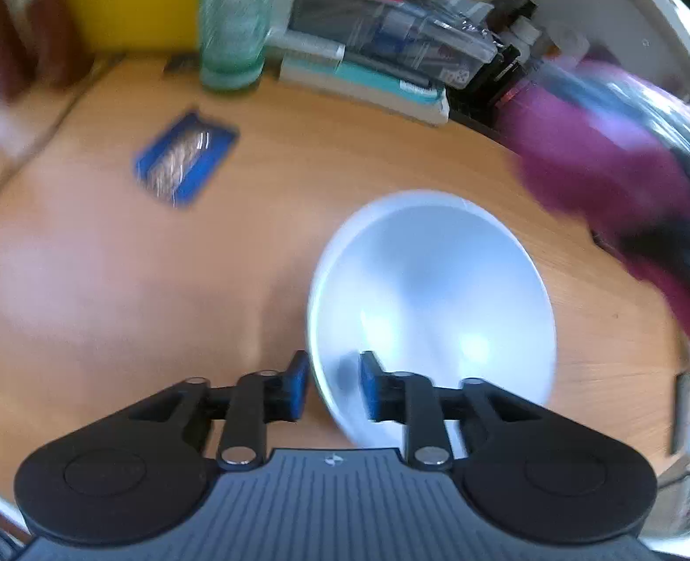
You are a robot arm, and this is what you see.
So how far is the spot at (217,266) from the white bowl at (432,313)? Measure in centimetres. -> Straight line: 12.7 centimetres.
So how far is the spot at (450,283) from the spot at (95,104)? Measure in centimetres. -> Straight line: 31.0 centimetres.
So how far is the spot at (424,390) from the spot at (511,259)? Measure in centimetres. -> Straight line: 10.8 centimetres.
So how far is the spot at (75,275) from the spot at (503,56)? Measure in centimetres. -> Straight line: 38.0 centimetres.
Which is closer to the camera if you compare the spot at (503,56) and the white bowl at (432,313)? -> The white bowl at (432,313) is the nearer one.
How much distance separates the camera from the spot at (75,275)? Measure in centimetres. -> It's 15.3 centimetres away.
